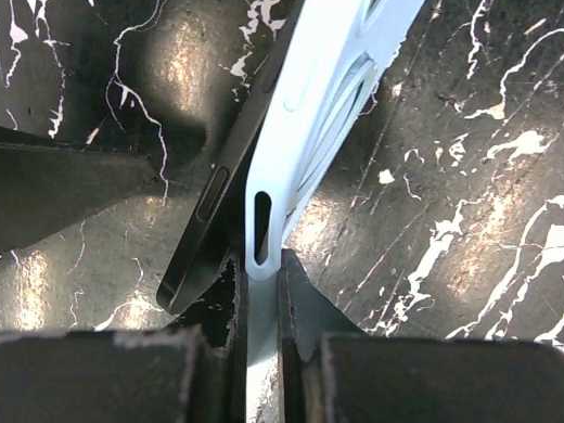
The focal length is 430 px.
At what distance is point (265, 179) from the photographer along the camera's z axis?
0.104 m

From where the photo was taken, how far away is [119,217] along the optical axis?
0.205 m

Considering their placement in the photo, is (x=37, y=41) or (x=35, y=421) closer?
(x=35, y=421)

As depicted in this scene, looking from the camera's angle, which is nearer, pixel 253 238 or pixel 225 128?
pixel 253 238

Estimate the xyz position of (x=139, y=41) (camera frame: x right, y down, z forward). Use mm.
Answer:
(-59, -70, 171)

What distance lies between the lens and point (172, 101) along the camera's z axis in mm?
179

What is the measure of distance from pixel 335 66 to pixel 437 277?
13.5cm

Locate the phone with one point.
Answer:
[240, 137]

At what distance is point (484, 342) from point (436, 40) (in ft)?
0.489

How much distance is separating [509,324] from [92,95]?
0.714 ft

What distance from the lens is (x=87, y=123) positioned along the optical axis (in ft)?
0.615

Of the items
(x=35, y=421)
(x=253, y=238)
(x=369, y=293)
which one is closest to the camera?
(x=35, y=421)

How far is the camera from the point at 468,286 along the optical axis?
19.7 cm

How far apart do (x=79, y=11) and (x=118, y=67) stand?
26mm

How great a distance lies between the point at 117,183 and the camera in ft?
0.484

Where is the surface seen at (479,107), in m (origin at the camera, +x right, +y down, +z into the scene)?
(0.077, -0.040, 0.166)

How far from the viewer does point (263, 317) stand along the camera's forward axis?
4.80 inches

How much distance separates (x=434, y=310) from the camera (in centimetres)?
20.5
